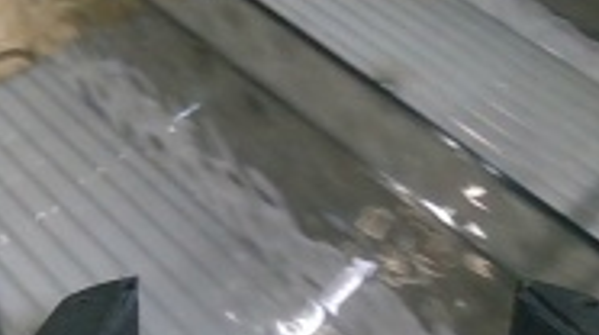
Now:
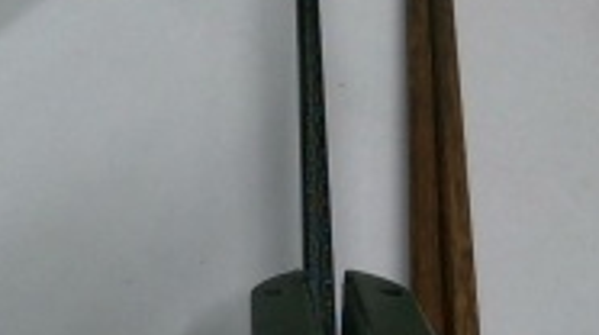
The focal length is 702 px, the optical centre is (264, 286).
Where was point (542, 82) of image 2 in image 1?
out of view
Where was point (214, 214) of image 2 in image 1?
out of view
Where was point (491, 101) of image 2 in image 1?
out of view
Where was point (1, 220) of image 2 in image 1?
out of view
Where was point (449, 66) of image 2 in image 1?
out of view
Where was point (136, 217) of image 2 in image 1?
out of view
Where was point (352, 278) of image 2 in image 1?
on the gripper
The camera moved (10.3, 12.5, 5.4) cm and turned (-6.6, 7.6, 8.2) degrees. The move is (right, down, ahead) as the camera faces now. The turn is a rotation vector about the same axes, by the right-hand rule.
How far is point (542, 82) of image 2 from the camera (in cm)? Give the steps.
Match in image 1: out of view, so can't triangulate
Estimated depth: about 15.9 cm
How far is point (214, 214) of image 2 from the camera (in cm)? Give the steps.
Match in image 1: out of view, so can't triangulate
Estimated depth: about 13.7 cm
